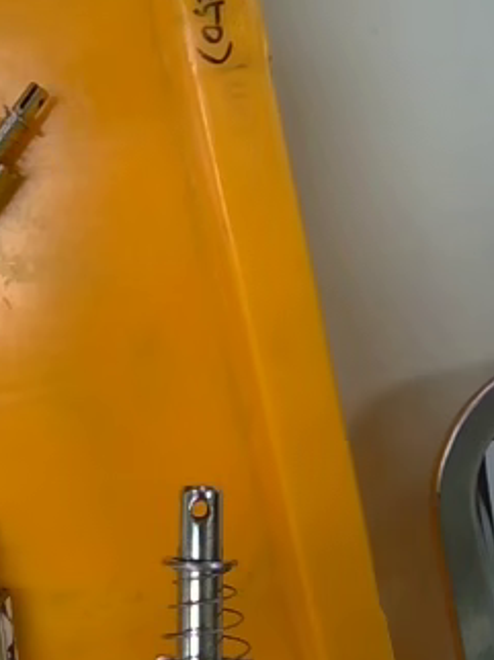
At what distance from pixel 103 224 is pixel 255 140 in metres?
0.077

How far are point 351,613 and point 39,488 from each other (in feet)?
0.344

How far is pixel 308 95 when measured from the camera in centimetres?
23.1

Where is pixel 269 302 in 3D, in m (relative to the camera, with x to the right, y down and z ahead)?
(0.004, -0.005, 0.168)

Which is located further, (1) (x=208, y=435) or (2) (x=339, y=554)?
(1) (x=208, y=435)

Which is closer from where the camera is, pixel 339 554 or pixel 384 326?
pixel 339 554

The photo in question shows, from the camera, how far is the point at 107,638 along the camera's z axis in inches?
9.49

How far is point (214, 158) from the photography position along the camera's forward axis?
0.539 ft

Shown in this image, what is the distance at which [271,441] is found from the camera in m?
0.171

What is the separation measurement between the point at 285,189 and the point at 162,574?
13.1 cm

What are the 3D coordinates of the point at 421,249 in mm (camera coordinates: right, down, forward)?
(49, -22, 237)

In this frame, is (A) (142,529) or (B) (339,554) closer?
(B) (339,554)

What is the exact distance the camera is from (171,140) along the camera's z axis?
22.8 centimetres

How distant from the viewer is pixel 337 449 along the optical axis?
0.172 meters

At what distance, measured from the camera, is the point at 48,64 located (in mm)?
224

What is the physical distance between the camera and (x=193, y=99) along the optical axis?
0.542 feet

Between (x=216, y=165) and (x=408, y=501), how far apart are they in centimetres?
12.8

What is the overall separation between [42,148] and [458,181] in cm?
11.6

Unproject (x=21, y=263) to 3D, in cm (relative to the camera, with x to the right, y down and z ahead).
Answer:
(-6.4, -1.9, 22.8)

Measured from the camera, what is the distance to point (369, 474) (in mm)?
242

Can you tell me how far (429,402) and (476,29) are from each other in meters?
0.103
